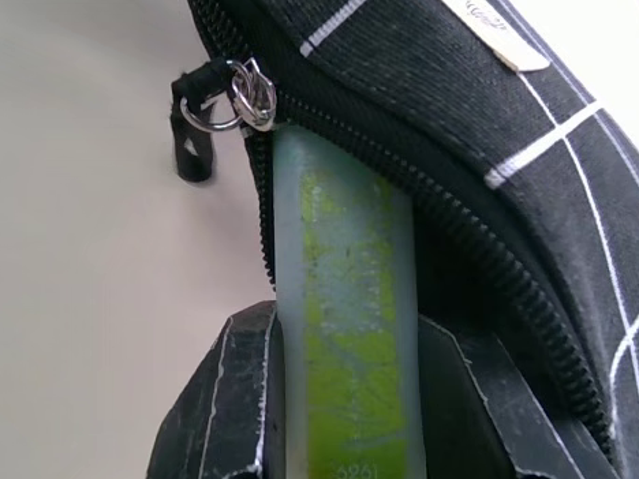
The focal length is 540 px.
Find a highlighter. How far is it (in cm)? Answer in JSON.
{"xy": [346, 345], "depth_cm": 8.5}
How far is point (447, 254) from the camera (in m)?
0.085
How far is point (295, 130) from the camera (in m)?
0.090
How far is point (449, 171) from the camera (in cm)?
7.8
